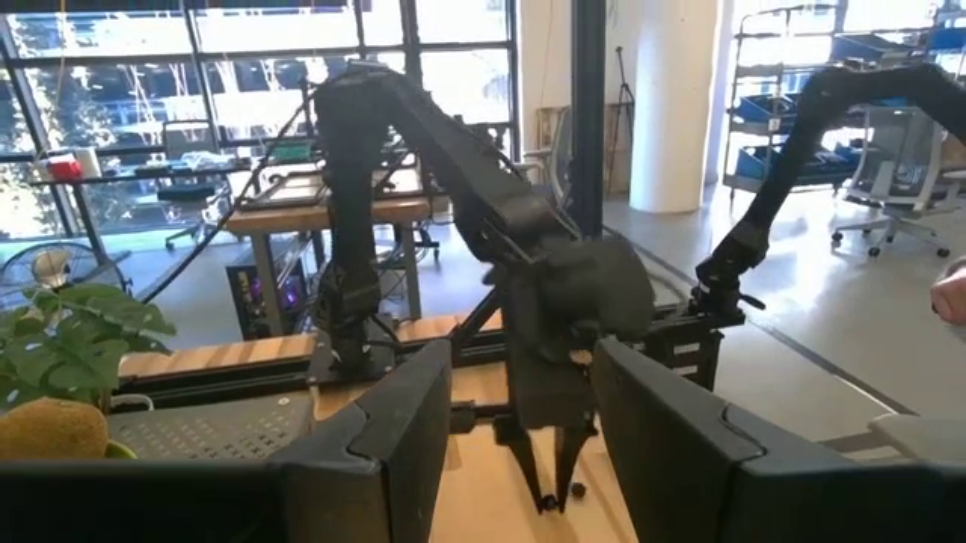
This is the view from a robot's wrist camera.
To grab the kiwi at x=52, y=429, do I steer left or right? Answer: left
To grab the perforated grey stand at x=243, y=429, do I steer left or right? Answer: left
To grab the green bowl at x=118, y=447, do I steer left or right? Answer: left
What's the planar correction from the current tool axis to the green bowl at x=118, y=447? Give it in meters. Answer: left: 0.225, down: 0.135
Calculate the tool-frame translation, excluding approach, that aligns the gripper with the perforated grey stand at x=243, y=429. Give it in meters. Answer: left: 0.215, down: 0.205
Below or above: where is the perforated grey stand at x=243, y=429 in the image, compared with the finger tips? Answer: below
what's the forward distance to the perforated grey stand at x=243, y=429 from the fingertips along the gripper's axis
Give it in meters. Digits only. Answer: 0.243
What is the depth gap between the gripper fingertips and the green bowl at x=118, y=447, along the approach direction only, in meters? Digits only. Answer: 0.133
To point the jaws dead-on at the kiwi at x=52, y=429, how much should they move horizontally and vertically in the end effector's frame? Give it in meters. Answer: left: 0.233, down: 0.103
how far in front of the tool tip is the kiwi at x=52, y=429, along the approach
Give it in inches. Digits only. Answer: 4.3
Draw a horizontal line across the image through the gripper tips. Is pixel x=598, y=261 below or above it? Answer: above
